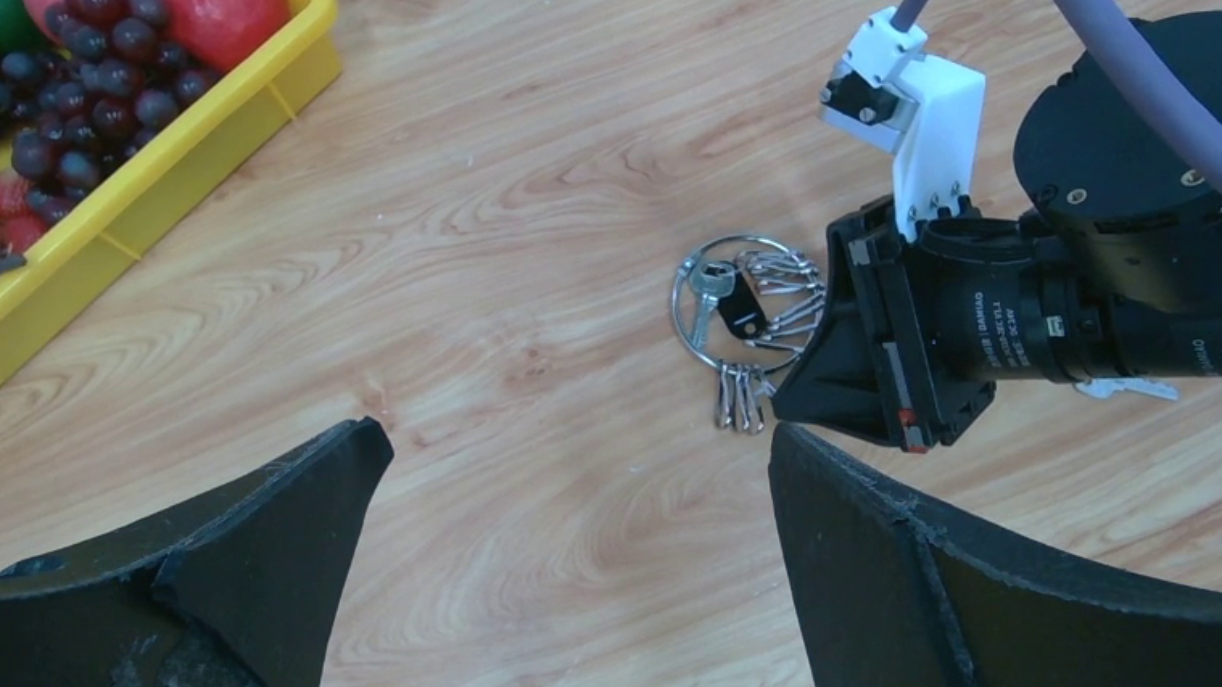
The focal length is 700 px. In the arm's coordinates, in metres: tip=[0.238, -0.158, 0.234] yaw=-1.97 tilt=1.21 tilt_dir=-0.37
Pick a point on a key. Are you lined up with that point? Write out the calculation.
Key: at (710, 275)
Going straight down, the gripper lands at: (599, 524)
Gap right in the image ≈ 0.063 m
Gap up in the image ≈ 0.137 m
Image right, in the arm's axes = (cos(yaw), sin(yaw)) = (cos(-1.97), sin(-1.97)) = (-0.389, -0.921)
Image up, in the arm's axes = (-sin(yaw), cos(yaw)) = (0.921, -0.389)
Move = gap right · image right + gap up · image up = 0.063 · (-0.389, -0.921) + 0.137 · (0.921, -0.389) = (0.102, -0.111) m
New position = tip + move = (0.238, -0.158) + (0.102, -0.111) = (0.340, -0.269) m
Length of the move = √(0.102² + (-0.111)²) = 0.151 m
Lined up (within 0.02 m)? 0.151 ≥ 0.02, so no
